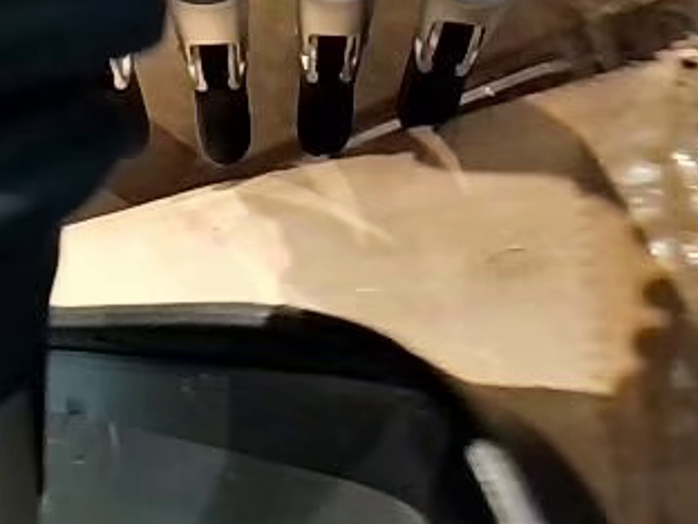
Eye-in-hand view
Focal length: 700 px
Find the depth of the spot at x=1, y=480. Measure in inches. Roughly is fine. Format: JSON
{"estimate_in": 3}
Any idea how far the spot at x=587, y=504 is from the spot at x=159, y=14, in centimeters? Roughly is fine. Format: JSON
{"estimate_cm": 11}
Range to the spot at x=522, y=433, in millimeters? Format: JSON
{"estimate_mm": 130}
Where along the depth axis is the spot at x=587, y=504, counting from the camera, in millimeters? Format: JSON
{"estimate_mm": 124}
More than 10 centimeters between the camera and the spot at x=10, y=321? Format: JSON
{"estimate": false}
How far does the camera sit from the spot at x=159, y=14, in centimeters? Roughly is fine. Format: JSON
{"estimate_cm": 6}
